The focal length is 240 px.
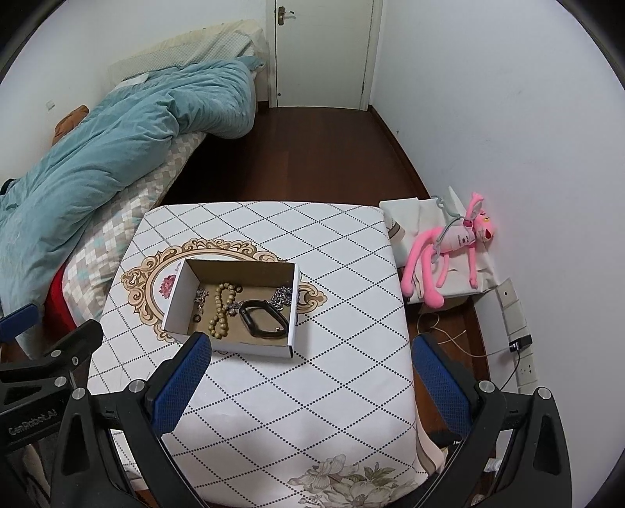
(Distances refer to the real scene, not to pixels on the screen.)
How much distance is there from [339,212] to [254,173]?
38.43 inches

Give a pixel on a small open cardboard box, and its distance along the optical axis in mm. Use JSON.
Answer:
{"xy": [178, 293], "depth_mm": 316}

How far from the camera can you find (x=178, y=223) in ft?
1.543

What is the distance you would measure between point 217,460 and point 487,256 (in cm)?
92.1

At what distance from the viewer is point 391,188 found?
4.153ft

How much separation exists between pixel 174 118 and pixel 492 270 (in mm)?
1176

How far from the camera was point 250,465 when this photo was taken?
0.238 metres

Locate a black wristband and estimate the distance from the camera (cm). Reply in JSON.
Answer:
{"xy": [261, 319], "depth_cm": 36.2}

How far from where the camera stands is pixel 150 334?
0.333 meters

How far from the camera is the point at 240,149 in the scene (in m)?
1.449

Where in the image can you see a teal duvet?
(97, 156)

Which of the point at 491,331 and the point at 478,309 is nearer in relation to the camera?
the point at 491,331

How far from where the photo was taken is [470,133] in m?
0.685

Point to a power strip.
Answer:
(519, 332)

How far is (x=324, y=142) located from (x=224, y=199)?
81.9 centimetres

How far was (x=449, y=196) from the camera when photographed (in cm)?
80.8

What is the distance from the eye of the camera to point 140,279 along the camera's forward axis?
1.274 feet

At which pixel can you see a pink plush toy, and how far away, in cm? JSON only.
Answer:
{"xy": [449, 250], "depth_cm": 74.5}

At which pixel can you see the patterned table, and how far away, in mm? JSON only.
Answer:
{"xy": [312, 390], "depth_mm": 307}

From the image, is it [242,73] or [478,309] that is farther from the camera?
[242,73]

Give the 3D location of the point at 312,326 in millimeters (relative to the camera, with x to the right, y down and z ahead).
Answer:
(2, 93, 361)

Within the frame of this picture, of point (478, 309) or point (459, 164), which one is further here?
point (459, 164)

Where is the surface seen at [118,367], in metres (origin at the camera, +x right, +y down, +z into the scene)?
(-0.334, 0.178, 0.290)
